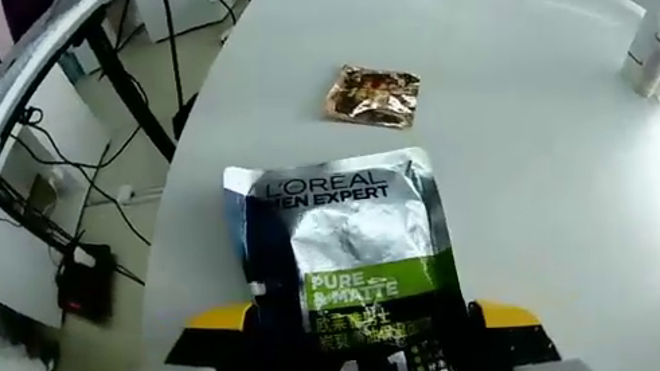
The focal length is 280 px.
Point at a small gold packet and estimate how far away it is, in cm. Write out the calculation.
Location: (377, 94)
Edge pixels: (328, 92), (417, 102)
Size in the image = √((417 − 328)² + (102 − 92)²) = 90 px
True size ≈ 6.5 cm
Depth = focal length × true size / size in the image = 280 × 6.5 / 90 = 20.2 cm
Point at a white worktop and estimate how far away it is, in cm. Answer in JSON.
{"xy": [575, 164], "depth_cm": 16.4}
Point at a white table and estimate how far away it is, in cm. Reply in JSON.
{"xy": [535, 164], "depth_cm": 16.5}
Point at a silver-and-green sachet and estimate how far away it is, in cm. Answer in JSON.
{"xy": [350, 284], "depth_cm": 12.3}
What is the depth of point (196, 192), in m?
0.159
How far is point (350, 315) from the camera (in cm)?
11.5
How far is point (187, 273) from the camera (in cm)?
12.9
